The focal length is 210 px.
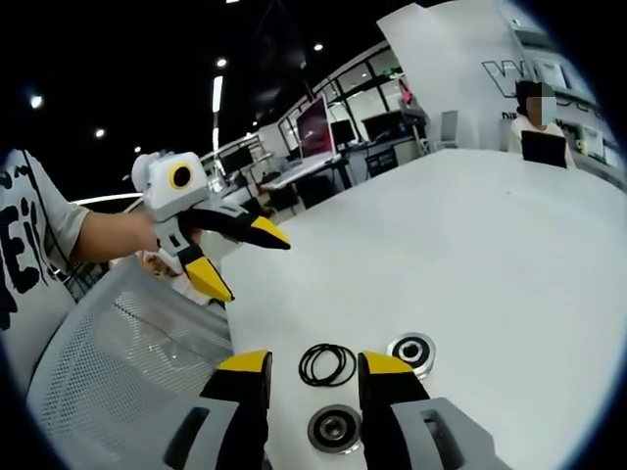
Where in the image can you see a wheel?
[334,429]

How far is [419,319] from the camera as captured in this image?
180 millimetres

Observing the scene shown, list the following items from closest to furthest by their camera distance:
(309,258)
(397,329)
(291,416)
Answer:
(291,416) < (397,329) < (309,258)

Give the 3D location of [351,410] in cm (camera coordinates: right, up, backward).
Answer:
(2.6, -11.6, -11.6)

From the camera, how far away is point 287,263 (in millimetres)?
374

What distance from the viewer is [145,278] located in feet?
0.72

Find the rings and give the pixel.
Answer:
[328,363]

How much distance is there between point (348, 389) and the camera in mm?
148

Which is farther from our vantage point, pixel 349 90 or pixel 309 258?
pixel 349 90

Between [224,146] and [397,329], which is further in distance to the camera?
[224,146]

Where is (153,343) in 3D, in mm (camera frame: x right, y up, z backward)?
(-187, -108, -168)

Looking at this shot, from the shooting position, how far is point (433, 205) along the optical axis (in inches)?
14.42

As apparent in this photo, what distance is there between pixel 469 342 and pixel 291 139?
17.924ft

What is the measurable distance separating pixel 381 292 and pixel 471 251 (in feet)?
0.47

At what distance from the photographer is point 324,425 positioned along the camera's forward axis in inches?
4.33

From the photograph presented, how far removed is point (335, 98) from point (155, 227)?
438.5 centimetres

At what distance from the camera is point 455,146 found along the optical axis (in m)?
1.52

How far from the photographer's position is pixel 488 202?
0.30 meters

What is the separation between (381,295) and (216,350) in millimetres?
238
